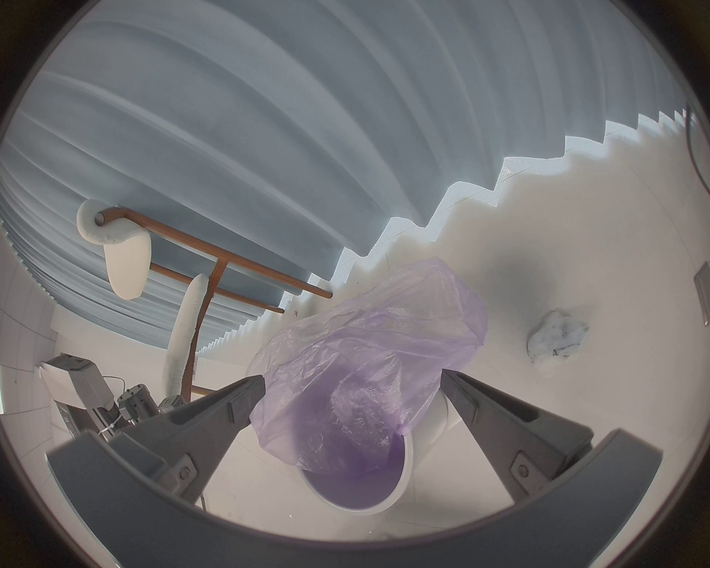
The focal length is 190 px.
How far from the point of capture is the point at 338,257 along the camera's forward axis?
686 mm

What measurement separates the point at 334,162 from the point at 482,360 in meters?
0.544

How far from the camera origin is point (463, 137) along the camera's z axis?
310 millimetres

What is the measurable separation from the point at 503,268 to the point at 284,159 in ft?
1.731

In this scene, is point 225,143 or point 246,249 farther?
point 246,249

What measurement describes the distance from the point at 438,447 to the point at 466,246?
1.478 ft

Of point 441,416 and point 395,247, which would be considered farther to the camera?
point 395,247

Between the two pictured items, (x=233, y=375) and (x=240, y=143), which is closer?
(x=240, y=143)

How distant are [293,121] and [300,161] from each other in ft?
0.296

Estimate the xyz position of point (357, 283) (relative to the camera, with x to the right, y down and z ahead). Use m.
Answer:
(0.010, -0.003, 0.590)

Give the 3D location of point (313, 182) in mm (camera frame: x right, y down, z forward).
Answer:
(-95, -236, 409)

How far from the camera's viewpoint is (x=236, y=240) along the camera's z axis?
480mm

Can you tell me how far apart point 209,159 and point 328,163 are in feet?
0.986

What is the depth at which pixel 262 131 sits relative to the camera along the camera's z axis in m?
0.299

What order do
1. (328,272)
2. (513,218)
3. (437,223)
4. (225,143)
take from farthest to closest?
1. (328,272)
2. (437,223)
3. (513,218)
4. (225,143)

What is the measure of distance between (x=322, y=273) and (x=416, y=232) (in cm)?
34.5

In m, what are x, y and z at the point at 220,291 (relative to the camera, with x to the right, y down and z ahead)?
(-0.554, 0.030, 0.691)

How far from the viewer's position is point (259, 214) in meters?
0.475

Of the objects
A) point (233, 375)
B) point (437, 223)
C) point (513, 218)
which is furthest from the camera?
point (233, 375)

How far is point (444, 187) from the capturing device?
465 millimetres

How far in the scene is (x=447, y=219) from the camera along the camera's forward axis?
0.477 metres

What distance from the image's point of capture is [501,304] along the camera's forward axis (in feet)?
1.087

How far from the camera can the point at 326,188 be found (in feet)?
1.417
